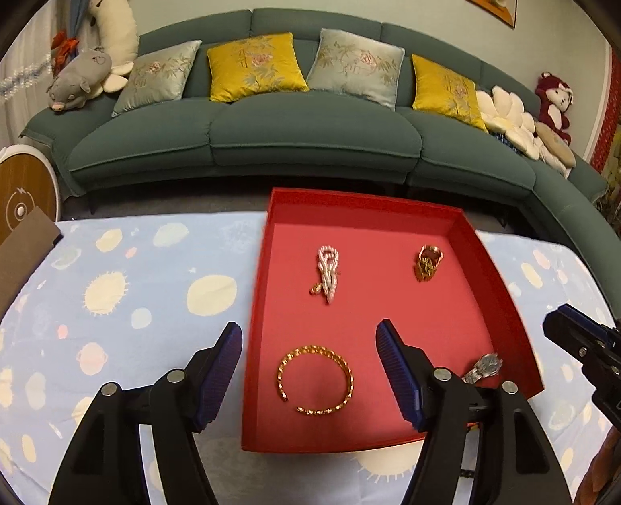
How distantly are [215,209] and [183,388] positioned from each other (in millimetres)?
958

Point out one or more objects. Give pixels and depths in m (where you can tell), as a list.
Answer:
- green sofa (308, 129): 0.700 m
- silver watch (483, 367): 0.163 m
- gold watch (428, 261): 0.259 m
- brown card (19, 262)
- red tray (389, 291): 0.241 m
- gold bangle (316, 379)

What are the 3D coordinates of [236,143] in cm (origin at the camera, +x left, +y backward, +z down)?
(22.6, -69.6, -33.8)

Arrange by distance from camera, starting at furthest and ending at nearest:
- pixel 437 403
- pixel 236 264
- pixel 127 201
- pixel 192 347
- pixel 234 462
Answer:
pixel 127 201 → pixel 236 264 → pixel 192 347 → pixel 234 462 → pixel 437 403

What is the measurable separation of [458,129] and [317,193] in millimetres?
934

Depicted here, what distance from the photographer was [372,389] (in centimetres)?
17.0

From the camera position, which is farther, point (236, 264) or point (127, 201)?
point (127, 201)

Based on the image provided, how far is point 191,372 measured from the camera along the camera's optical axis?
76 mm

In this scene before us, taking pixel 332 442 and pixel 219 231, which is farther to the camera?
pixel 219 231

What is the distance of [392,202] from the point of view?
27.1 centimetres

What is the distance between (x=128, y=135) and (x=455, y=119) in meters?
1.382

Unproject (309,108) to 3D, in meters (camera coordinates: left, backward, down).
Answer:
(0.003, -0.756, -0.497)

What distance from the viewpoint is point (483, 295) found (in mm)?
225

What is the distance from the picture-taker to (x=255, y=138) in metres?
0.692

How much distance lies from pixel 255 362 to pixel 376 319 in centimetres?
11.6

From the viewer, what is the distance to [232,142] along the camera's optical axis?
69.3 cm

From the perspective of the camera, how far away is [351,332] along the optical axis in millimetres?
205

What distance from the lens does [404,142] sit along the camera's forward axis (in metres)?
0.733
